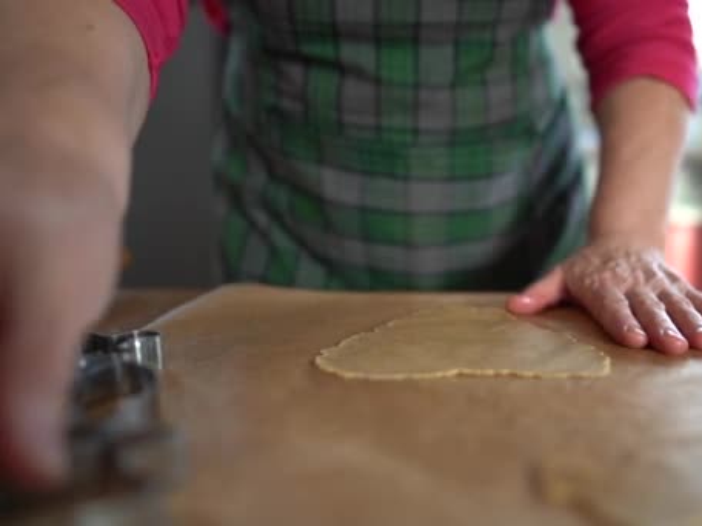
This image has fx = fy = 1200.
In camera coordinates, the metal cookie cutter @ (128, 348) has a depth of 75.1 centimeters.
